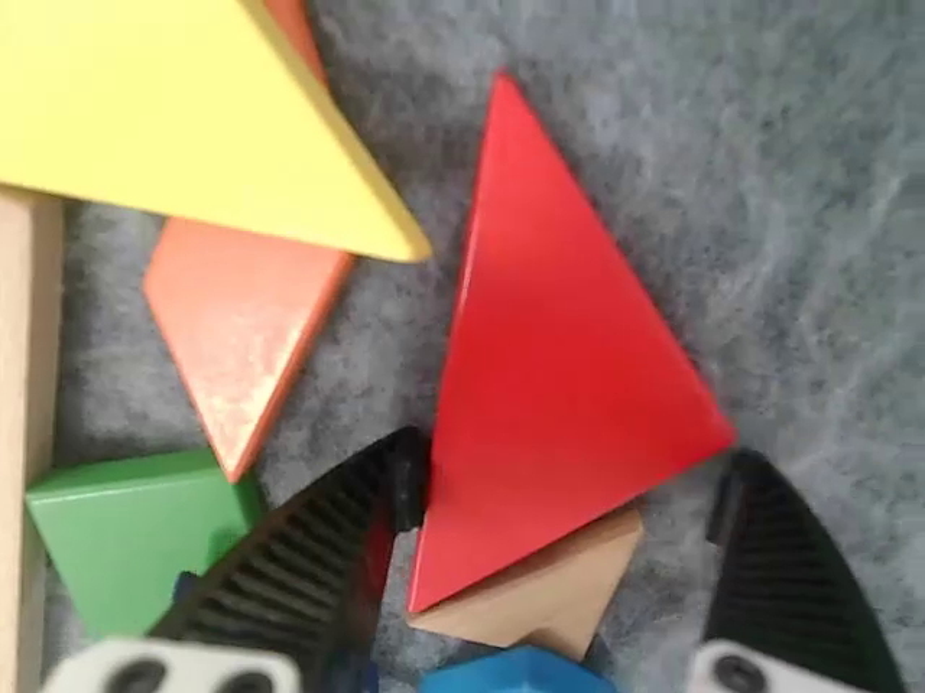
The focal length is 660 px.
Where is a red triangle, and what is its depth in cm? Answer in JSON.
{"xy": [564, 361], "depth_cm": 10.2}
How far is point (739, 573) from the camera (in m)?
0.089
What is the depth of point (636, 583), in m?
0.127
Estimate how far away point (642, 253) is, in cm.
10.3
